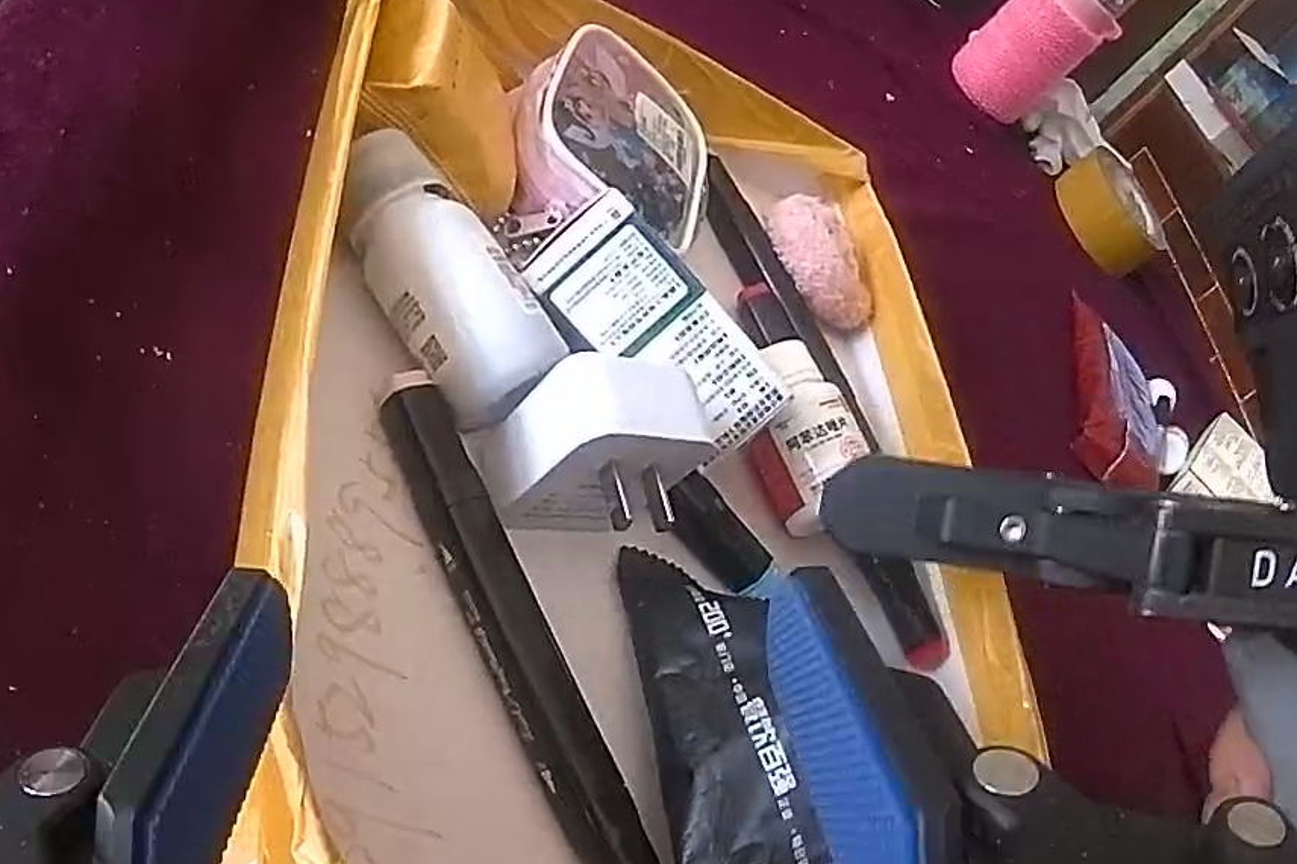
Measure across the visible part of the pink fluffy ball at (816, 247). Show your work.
Real span ~ 5.9 cm
Opposite edges: (790, 194), (859, 333)
Span in the image = sqrt((859 - 790)**2 + (333 - 194)**2) = 155 px
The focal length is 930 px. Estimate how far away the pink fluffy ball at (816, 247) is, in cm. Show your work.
Distance = focal length * real span / span in the image = 930 * 5.9 / 155 = 35.4 cm
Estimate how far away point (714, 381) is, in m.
0.246
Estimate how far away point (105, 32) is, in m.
0.235
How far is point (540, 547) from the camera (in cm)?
22.5
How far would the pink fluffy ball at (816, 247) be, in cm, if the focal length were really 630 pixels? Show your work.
Distance = focal length * real span / span in the image = 630 * 5.9 / 155 = 24.0 cm
